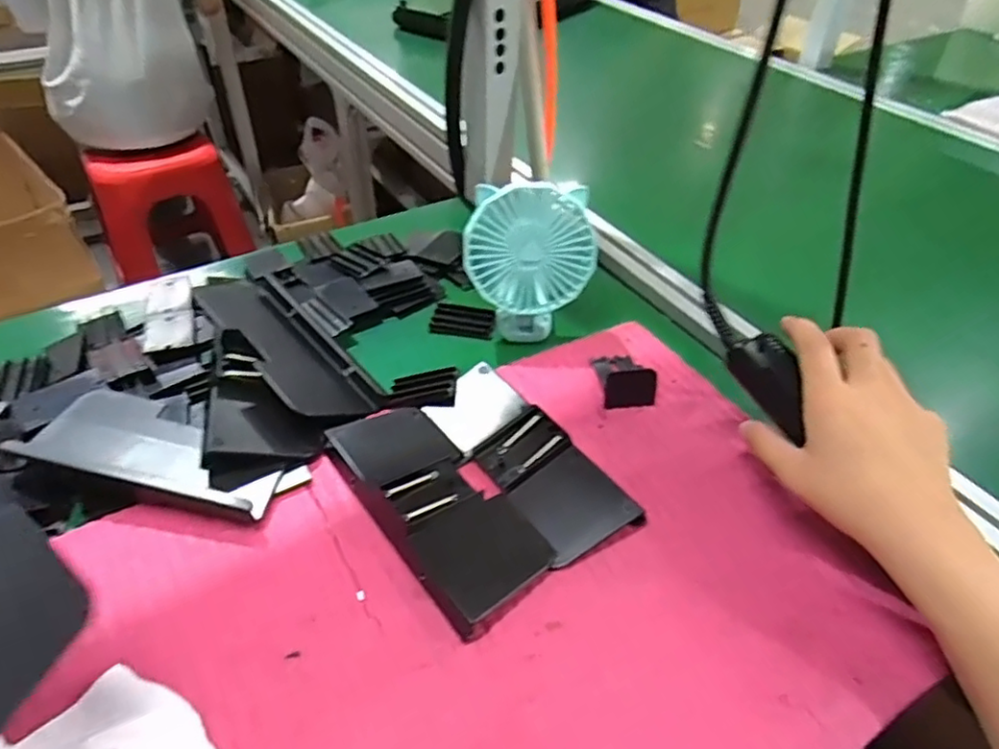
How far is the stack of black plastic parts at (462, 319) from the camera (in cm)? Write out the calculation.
Opposite edges: (430, 317), (495, 325)
Physical size ~ 5.7 cm
Apparent size = sqrt((495 - 430)**2 + (325 - 317)**2) = 65 px
Focal length ~ 640 px
Depth = focal length * physical size / apparent size = 640 * 5.7 / 65 = 56.1 cm
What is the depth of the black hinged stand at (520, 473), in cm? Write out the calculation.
Opposite edges: (462, 375), (601, 543)
Physical size ~ 14.9 cm
Apparent size = sqrt((601 - 462)**2 + (543 - 375)**2) = 218 px
Depth = focal length * physical size / apparent size = 640 * 14.9 / 218 = 43.7 cm
